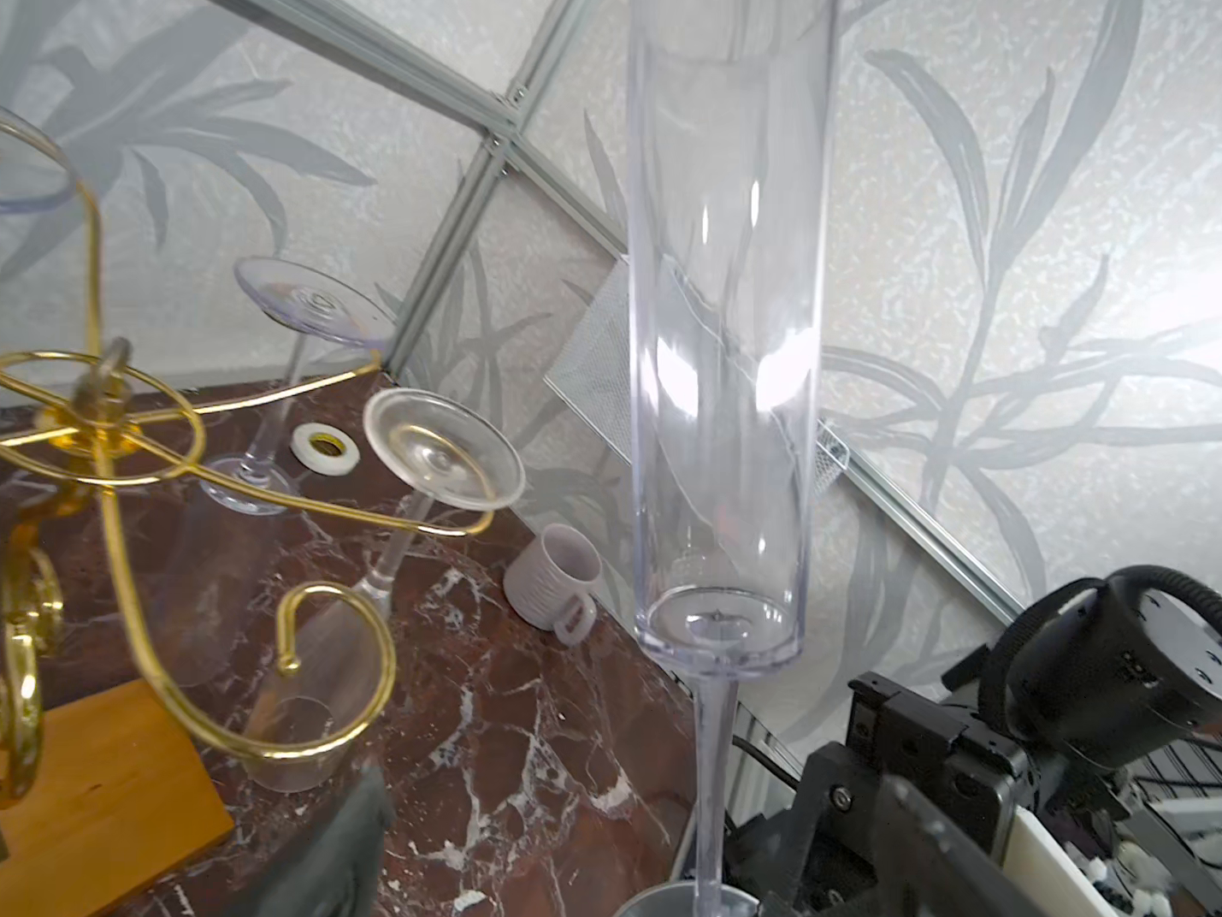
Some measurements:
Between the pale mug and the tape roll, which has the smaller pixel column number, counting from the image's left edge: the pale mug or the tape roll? the tape roll
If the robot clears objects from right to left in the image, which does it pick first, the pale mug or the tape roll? the pale mug
